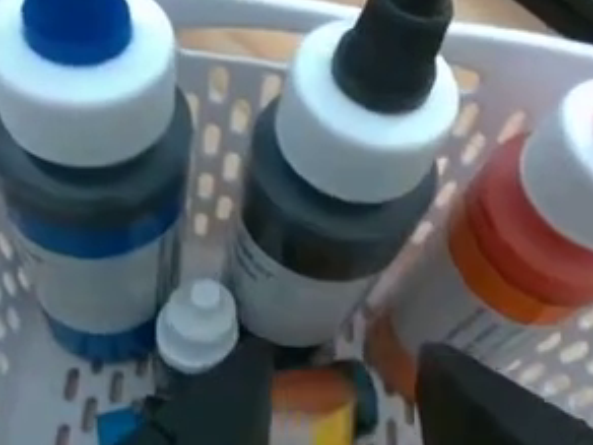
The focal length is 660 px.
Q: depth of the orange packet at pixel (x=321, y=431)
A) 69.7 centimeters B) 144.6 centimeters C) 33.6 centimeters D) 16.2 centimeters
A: D) 16.2 centimeters
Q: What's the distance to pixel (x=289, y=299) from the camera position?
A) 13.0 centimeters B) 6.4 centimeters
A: A) 13.0 centimeters
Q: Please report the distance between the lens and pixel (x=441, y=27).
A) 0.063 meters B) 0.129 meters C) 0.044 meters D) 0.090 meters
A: D) 0.090 meters
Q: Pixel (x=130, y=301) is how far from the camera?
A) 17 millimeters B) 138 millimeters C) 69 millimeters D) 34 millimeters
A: B) 138 millimeters
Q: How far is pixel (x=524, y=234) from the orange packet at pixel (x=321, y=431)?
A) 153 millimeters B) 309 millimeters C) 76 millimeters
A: C) 76 millimeters
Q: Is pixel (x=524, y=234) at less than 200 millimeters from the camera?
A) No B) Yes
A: B) Yes
